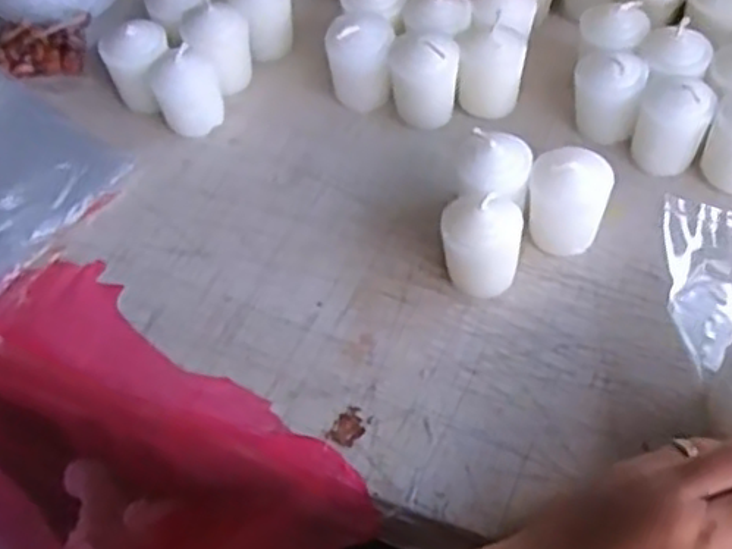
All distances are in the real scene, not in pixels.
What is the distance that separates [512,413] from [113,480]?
1.008ft

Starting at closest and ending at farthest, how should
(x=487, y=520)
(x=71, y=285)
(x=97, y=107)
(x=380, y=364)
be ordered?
(x=487, y=520) → (x=380, y=364) → (x=71, y=285) → (x=97, y=107)

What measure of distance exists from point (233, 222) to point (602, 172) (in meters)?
0.193

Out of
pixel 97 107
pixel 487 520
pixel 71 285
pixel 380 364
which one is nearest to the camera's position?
pixel 487 520

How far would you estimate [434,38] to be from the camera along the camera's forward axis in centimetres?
47.7

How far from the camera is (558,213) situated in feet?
1.401

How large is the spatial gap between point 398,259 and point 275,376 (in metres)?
0.089

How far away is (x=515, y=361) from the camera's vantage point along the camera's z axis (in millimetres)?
408

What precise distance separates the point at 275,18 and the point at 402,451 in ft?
0.934

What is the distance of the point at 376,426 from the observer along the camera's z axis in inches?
15.59

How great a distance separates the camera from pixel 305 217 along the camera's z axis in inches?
18.62

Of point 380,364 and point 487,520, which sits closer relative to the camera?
point 487,520

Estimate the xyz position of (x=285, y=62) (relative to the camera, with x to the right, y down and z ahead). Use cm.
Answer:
(-5.0, -13.1, 55.3)

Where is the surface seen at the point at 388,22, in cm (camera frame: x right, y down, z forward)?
(1.3, -14.1, 49.9)

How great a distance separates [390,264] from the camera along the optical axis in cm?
44.8

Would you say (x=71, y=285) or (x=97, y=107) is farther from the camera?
(x=97, y=107)

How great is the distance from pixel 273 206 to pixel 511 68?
153 millimetres

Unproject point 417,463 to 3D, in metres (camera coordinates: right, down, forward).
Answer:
(0.023, 0.084, 0.385)

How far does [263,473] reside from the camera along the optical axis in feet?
1.317

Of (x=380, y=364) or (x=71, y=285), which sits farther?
(x=71, y=285)

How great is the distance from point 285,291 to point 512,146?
13.4cm

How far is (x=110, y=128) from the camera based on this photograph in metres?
0.513

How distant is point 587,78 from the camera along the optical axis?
0.473 meters
